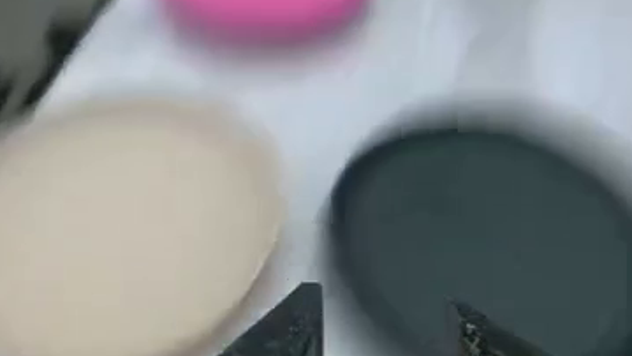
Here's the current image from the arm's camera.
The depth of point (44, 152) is 38.3 centimeters.
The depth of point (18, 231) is 34.9 centimeters.
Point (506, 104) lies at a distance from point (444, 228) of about 13.0 centimeters.
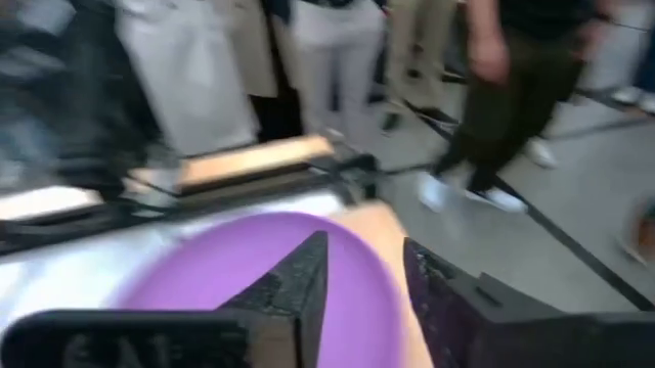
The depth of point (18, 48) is 26.1 centimeters.
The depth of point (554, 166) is 179.1 centimeters.
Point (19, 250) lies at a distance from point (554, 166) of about 214.8 centimeters.
